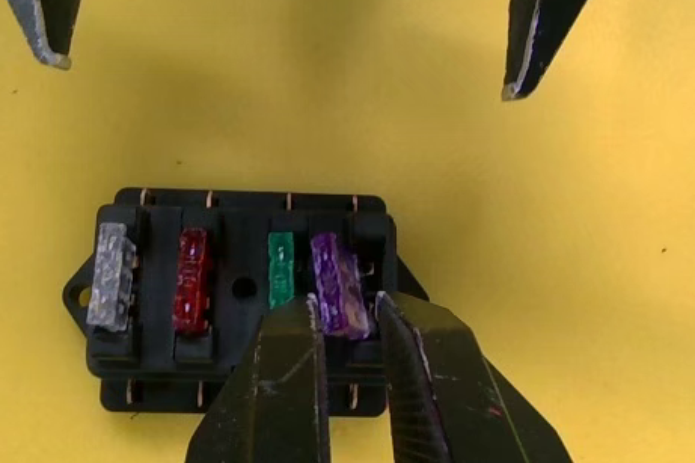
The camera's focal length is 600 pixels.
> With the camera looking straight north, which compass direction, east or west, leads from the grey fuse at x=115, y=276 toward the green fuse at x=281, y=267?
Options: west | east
east
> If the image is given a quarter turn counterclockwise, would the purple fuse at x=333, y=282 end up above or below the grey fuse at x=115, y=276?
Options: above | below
above
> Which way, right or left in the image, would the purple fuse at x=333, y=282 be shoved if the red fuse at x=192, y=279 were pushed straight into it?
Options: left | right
right
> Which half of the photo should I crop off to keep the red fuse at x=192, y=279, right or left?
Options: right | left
right
